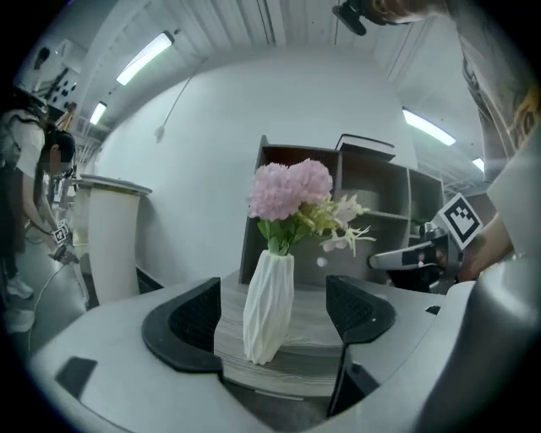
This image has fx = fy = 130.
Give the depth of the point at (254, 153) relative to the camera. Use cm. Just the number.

62.8

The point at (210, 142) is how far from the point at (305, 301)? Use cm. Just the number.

95.2

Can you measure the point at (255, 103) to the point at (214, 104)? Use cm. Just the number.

33.7

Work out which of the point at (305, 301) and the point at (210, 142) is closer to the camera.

point at (305, 301)

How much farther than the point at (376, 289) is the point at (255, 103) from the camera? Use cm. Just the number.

60.8

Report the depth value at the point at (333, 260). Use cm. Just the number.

51.4

